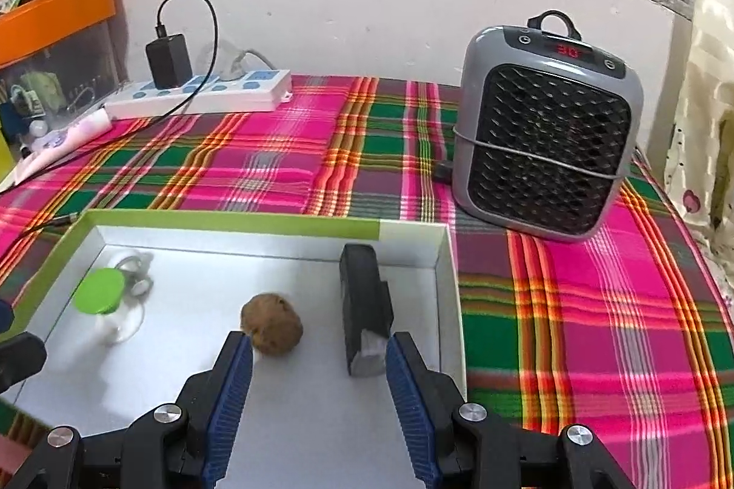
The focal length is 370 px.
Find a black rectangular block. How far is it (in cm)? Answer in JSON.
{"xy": [362, 308], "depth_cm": 16.6}
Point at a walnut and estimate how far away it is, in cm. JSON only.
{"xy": [270, 323], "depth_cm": 16.7}
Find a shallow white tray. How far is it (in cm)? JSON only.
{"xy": [445, 302], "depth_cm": 17.8}
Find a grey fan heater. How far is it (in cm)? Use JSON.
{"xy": [550, 133], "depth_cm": 17.3}
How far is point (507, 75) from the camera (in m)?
0.166
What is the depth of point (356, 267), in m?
0.184
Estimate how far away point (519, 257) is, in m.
0.213
